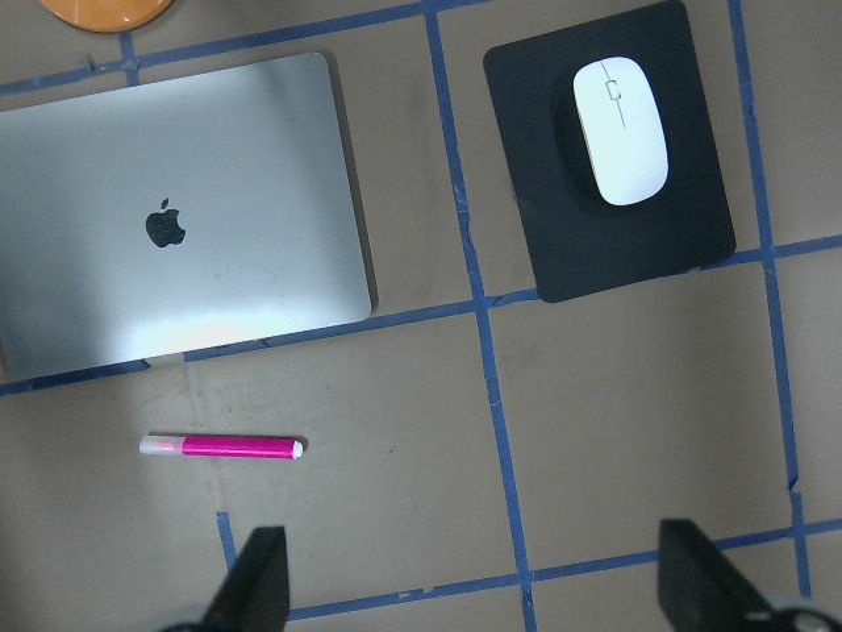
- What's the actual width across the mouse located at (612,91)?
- Approximately 60 millimetres
